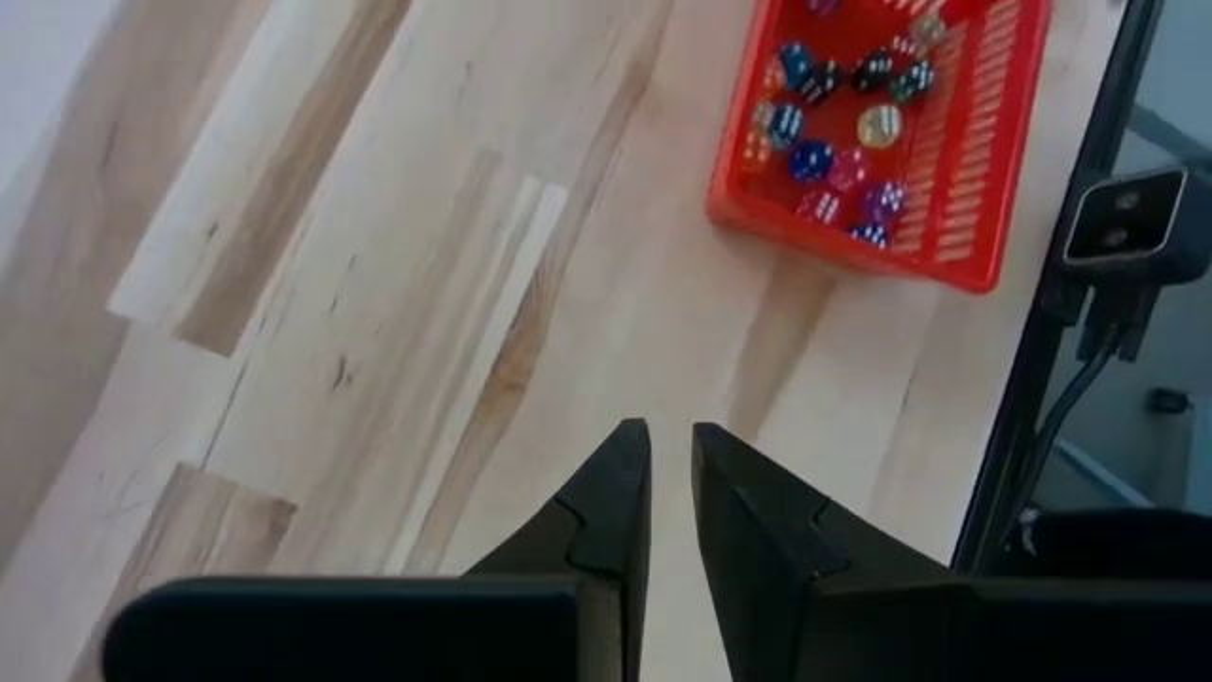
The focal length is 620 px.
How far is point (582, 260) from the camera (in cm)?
25.3
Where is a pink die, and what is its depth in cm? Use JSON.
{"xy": [853, 167], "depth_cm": 26.5}
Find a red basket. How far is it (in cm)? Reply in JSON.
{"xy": [957, 154], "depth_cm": 25.8}
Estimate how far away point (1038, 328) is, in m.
0.299
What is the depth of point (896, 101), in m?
0.284
